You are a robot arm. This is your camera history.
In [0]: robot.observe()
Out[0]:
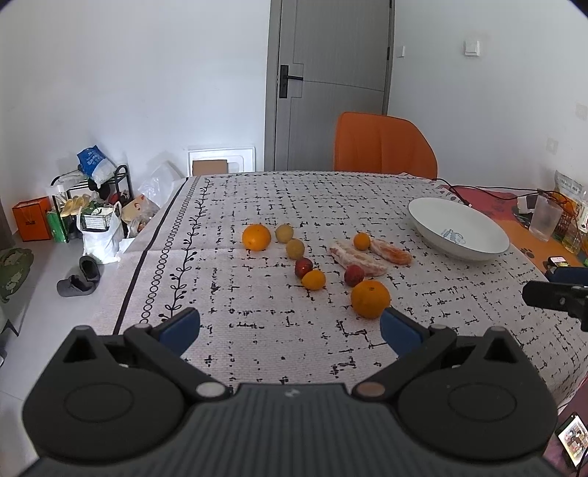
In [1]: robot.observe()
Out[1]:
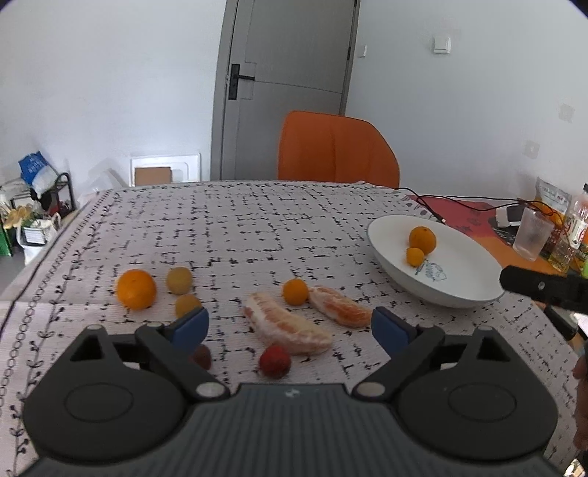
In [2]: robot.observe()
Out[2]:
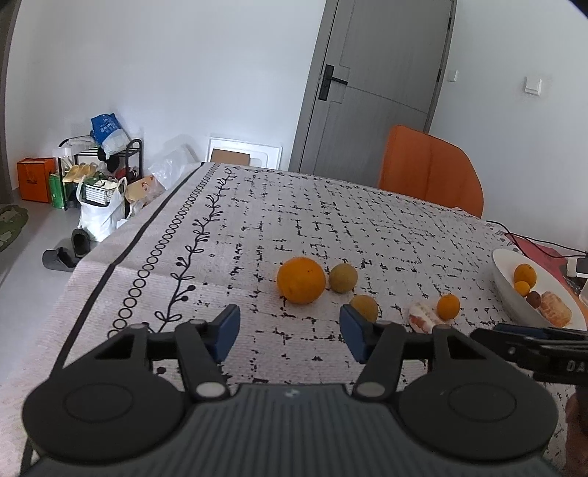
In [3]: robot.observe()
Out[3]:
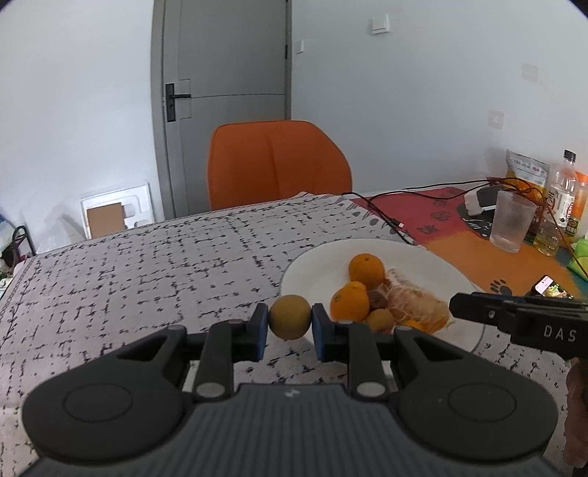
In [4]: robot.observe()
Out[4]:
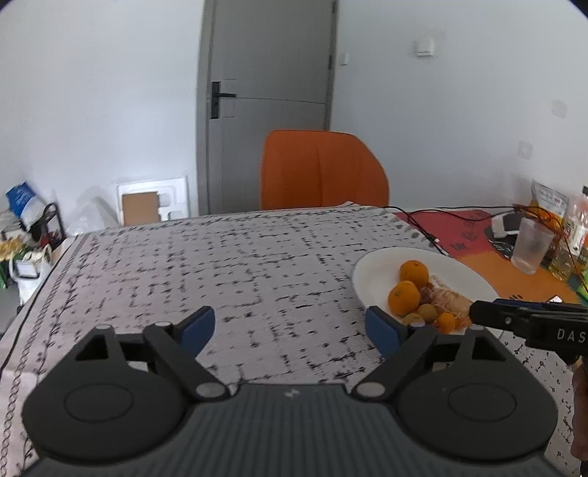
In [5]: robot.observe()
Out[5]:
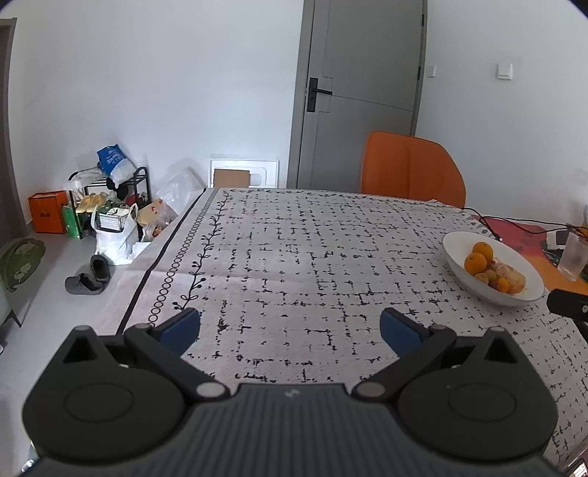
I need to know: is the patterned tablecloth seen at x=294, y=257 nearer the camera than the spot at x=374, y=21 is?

yes

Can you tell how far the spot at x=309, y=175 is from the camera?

Seen from the camera, the spot at x=309, y=175 lies at a depth of 183.0 cm.

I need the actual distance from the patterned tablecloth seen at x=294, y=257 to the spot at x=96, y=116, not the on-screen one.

As the crow flies, the patterned tablecloth seen at x=294, y=257 to the spot at x=96, y=116 is 201.6 cm.

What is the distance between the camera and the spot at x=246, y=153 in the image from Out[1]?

Measured from the camera, the spot at x=246, y=153 in the image from Out[1] is 167.4 cm away.

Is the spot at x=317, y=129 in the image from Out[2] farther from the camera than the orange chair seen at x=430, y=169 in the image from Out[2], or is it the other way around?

Of the spot at x=317, y=129 in the image from Out[2] and the orange chair seen at x=430, y=169 in the image from Out[2], the camera is farther from the spot at x=317, y=129 in the image from Out[2].

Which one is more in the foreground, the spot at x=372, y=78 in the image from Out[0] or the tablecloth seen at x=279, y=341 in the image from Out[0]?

Looking at the spot at x=372, y=78 in the image from Out[0] and the tablecloth seen at x=279, y=341 in the image from Out[0], what sits nearer the lens is the tablecloth seen at x=279, y=341 in the image from Out[0].

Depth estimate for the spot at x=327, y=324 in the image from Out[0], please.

From the lens, the spot at x=327, y=324 in the image from Out[0] is about 27.1 cm away.

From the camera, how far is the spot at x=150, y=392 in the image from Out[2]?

The distance between the lens and the spot at x=150, y=392 in the image from Out[2] is 5.3 cm.

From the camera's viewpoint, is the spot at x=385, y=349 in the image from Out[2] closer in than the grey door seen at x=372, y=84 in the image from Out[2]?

yes

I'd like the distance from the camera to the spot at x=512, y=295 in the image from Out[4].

The estimated depth of the spot at x=512, y=295 in the image from Out[4] from the camera is 35.0 cm.

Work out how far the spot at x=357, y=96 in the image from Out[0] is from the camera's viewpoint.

The spot at x=357, y=96 in the image from Out[0] has a depth from the camera of 168.7 cm.

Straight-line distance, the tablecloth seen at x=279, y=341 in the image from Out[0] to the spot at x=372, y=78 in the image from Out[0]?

The 3D distance between the tablecloth seen at x=279, y=341 in the image from Out[0] and the spot at x=372, y=78 in the image from Out[0] comes to 196.3 cm.

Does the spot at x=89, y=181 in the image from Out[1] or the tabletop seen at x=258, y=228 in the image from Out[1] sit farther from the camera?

Between the spot at x=89, y=181 in the image from Out[1] and the tabletop seen at x=258, y=228 in the image from Out[1], the object deeper in the scene is the spot at x=89, y=181 in the image from Out[1].

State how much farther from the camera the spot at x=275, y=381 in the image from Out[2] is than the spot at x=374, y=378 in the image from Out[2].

Compared with the spot at x=374, y=378 in the image from Out[2], the spot at x=275, y=381 in the image from Out[2] is farther from the lens by 8.8 cm.

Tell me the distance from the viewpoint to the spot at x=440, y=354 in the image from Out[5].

The spot at x=440, y=354 in the image from Out[5] lies at roughly 7.2 cm from the camera.

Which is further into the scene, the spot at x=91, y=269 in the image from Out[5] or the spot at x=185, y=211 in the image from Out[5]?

Looking at the spot at x=91, y=269 in the image from Out[5] and the spot at x=185, y=211 in the image from Out[5], the one further back is the spot at x=91, y=269 in the image from Out[5].

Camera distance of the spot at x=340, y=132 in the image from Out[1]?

Relative to the camera, the spot at x=340, y=132 in the image from Out[1] sits at a depth of 88.2 cm.

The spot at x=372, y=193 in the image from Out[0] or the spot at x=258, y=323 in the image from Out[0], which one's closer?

Between the spot at x=372, y=193 in the image from Out[0] and the spot at x=258, y=323 in the image from Out[0], the nearer to the camera turns out to be the spot at x=258, y=323 in the image from Out[0].

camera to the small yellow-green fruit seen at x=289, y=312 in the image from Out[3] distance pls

From the lens, the small yellow-green fruit seen at x=289, y=312 in the image from Out[3] is about 13.3 cm away.

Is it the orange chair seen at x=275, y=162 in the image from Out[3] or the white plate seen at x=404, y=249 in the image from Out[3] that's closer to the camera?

Of the two, the orange chair seen at x=275, y=162 in the image from Out[3] and the white plate seen at x=404, y=249 in the image from Out[3], the one nearest the camera is the white plate.

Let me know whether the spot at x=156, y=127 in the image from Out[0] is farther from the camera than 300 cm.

no

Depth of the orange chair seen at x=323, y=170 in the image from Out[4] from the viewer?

The z-distance from the camera to the orange chair seen at x=323, y=170 in the image from Out[4] is 87.7 cm.

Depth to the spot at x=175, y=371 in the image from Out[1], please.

The scene depth at the spot at x=175, y=371 in the image from Out[1] is 6.5 cm.

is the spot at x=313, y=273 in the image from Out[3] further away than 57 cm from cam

no

